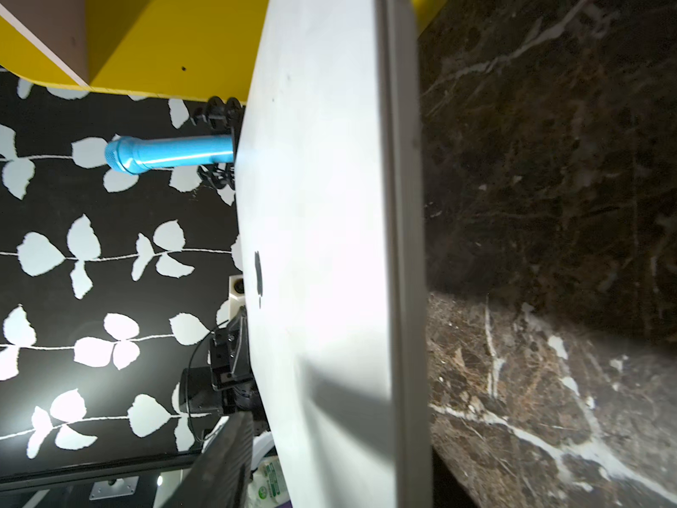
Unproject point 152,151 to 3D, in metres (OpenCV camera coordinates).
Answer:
(-0.251, -0.128, 0.363)

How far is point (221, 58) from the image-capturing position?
0.412m

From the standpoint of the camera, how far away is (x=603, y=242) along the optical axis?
0.155 m

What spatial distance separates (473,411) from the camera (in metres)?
0.237

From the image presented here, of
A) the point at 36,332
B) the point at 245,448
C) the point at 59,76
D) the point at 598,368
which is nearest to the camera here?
the point at 245,448

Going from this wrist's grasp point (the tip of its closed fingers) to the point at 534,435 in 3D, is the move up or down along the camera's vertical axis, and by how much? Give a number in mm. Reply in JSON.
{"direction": "down", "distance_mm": 54}

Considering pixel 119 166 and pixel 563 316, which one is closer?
pixel 563 316

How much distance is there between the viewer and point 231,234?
76.7cm

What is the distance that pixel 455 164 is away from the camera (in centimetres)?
25.9

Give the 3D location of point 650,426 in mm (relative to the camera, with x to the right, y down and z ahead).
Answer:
(138, 72, 137)

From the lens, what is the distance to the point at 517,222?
20.1cm

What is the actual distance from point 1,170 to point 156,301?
46.2 cm

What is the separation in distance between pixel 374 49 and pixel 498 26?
23.6cm

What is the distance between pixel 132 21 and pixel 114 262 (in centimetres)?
53.6

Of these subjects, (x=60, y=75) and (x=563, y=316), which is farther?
(x=60, y=75)

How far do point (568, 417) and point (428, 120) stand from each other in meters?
0.248

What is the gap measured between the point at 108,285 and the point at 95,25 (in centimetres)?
55.3

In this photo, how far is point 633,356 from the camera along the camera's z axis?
0.469 feet

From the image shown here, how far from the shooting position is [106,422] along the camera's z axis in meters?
0.681

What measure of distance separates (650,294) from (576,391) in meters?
0.061

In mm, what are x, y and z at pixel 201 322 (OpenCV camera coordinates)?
(-379, 176, 746)

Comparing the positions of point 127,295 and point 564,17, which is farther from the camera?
point 127,295

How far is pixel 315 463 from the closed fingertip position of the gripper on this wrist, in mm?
17

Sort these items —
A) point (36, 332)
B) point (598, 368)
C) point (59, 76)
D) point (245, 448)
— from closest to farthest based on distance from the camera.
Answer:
point (245, 448) → point (598, 368) → point (59, 76) → point (36, 332)

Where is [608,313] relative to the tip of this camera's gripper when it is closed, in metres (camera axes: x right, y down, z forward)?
(0.140, -0.025, 0.059)

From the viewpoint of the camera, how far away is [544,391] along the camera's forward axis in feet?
0.598

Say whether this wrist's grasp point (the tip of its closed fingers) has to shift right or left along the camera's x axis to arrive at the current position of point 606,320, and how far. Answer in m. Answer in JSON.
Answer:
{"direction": "right", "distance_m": 0.140}
